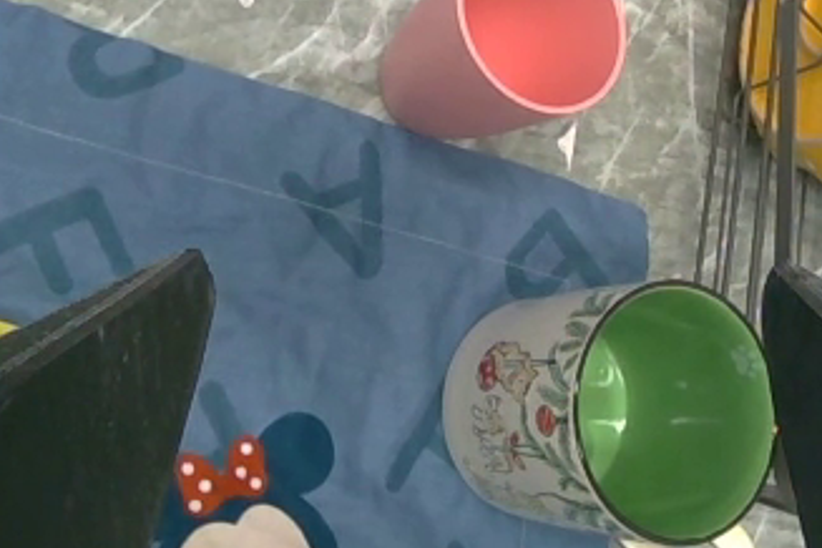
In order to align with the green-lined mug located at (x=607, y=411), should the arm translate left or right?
The lateral correction needed for the green-lined mug located at (x=607, y=411) is to the right.
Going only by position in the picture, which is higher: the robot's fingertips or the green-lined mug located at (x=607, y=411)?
The robot's fingertips are higher in the picture.
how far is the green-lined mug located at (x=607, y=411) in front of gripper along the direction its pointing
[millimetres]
The forward offset of the green-lined mug located at (x=607, y=411) from the gripper's fingertips along the gripper's pointing direction is 128 mm.
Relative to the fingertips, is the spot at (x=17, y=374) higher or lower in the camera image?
In the camera image, the spot at (x=17, y=374) appears lower than the fingertips.
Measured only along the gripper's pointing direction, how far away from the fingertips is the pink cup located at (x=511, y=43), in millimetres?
To be level with the pink cup located at (x=511, y=43), the gripper must still advance 248 mm.
